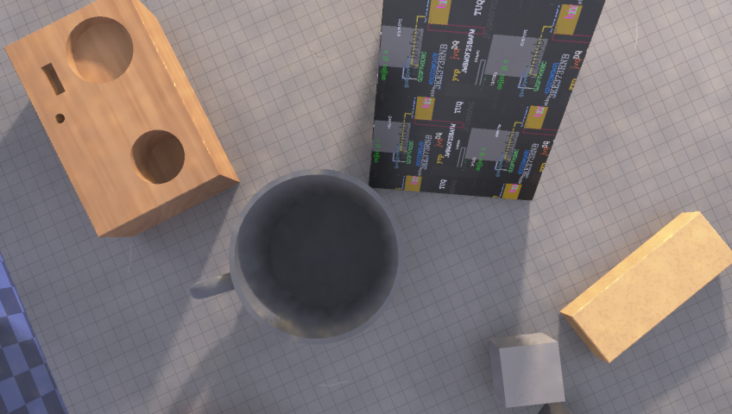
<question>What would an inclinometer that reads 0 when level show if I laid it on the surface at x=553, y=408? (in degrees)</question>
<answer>68</answer>
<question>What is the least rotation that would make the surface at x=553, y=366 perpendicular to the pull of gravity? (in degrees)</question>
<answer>0</answer>
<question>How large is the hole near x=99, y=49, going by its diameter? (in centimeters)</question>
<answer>4.1</answer>
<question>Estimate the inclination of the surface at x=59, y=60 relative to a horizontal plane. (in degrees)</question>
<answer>0</answer>
